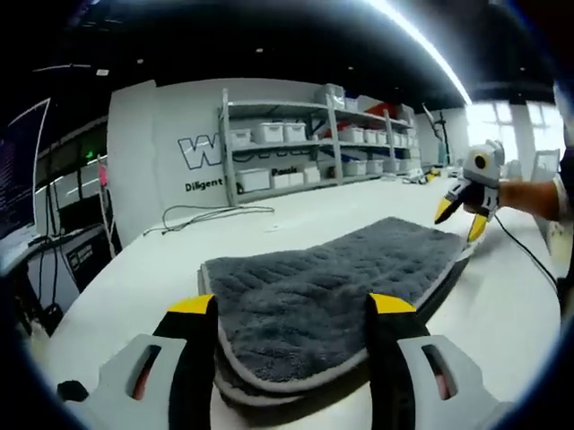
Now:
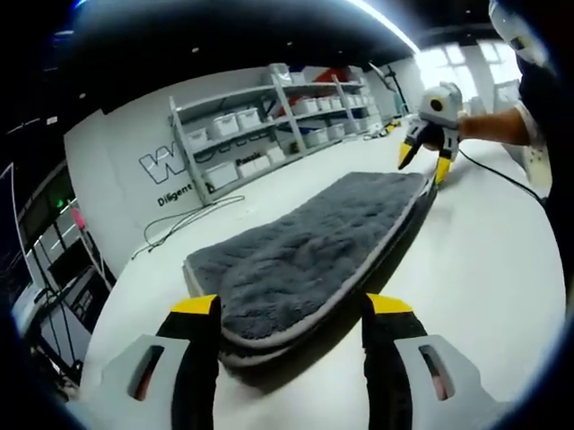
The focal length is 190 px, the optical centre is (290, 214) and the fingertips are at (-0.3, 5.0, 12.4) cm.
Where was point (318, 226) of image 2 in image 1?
[353, 269]
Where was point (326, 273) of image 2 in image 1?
[356, 325]
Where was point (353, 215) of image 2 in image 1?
[391, 267]
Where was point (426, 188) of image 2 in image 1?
[464, 254]
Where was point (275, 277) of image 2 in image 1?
[301, 316]
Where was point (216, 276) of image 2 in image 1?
[234, 294]
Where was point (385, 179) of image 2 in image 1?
[424, 233]
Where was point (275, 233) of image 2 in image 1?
[306, 264]
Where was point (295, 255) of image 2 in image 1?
[325, 297]
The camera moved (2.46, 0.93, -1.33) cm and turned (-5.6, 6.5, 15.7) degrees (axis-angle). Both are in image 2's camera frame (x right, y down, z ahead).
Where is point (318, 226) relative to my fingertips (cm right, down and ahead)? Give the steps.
Match in image 1: (353, 269)
Lens distortion: too large to triangulate
Depth by eye ~ 20.5 cm
Right of the camera = (x - centre x) * depth / focal length = (318 - 290) * 20.5 / 190 = 3.0 cm
Down from the camera = (y - centre y) * depth / focal length = (226 - 214) * 20.5 / 190 = 1.3 cm
From the fingertips = (right, down, depth) - fingertips = (3.0, 1.3, 20.5) - (-0.3, 5.0, 12.4) = (3.3, -3.7, 8.1) cm
Between the fingers? no
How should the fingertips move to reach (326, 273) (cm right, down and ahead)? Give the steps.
Match in image 1: (356, 325)
Lens distortion: too large to triangulate
Depth by eye ~ 13.8 cm
Right of the camera ~ 2.8 cm
Down from the camera ~ 4.5 cm
From the fingertips = (right, down, depth) - fingertips = (2.8, 4.5, 13.8) - (-0.3, 5.0, 12.4) = (3.1, -0.5, 1.4) cm
Between the fingers? maybe
